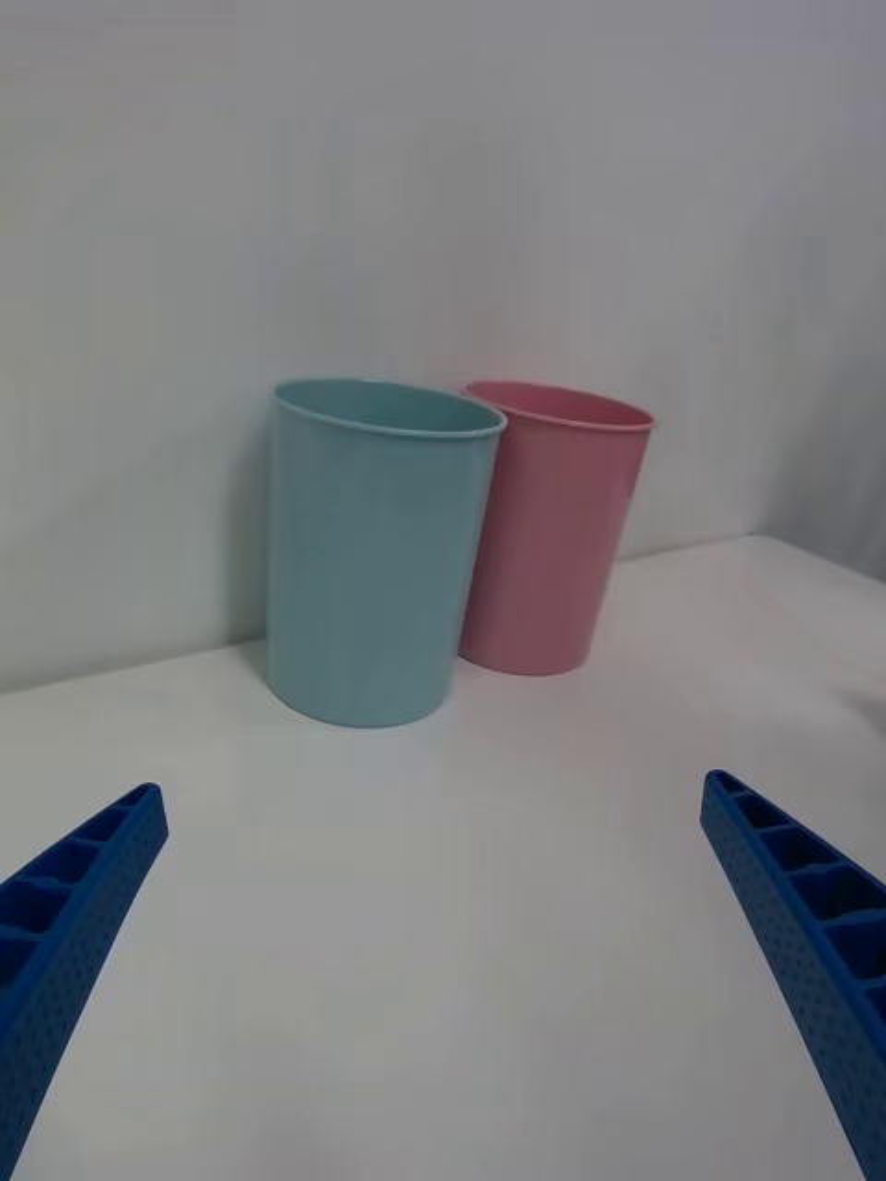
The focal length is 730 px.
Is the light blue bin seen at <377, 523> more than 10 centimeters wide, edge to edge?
Yes.
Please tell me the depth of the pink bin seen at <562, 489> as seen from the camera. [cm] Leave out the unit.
55.3
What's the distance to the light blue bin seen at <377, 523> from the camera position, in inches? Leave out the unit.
17.9
